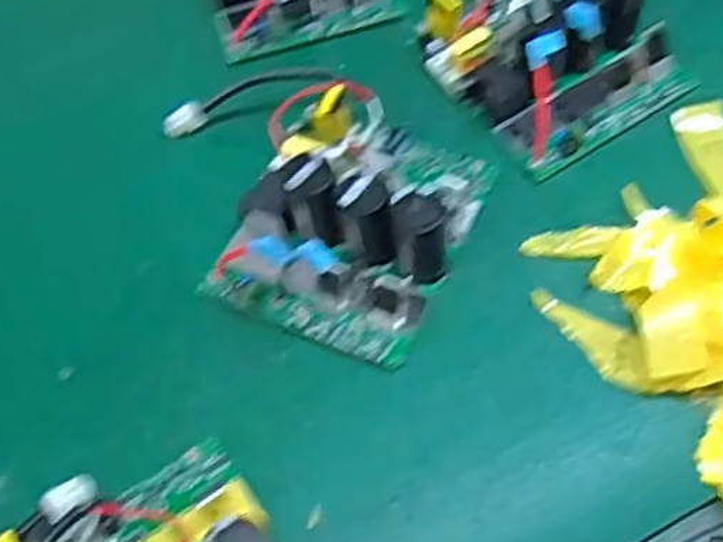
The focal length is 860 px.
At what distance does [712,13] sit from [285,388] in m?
0.372

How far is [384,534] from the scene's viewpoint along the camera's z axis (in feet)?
1.283

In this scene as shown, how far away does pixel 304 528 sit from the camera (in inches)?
16.04

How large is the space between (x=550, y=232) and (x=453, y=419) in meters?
0.126

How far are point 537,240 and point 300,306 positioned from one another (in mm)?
136

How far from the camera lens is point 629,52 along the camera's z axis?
20.33 inches

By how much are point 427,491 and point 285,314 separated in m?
0.129

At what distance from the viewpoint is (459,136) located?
1.691 ft

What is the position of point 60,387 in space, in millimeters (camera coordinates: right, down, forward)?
(-159, 63, 465)

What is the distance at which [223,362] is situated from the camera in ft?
1.525

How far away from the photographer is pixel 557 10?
0.495 metres

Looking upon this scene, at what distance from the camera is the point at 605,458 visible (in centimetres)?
41.0

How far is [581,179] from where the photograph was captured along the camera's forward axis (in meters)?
0.503

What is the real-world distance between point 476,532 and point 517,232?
0.176 metres

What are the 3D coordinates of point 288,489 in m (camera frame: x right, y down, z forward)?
(-0.035, 0.108, 0.421)

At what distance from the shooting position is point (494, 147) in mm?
511

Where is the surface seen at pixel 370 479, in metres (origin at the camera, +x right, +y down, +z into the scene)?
(0.005, 0.102, 0.415)

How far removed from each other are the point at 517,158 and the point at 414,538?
233 millimetres

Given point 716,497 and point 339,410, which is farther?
point 339,410
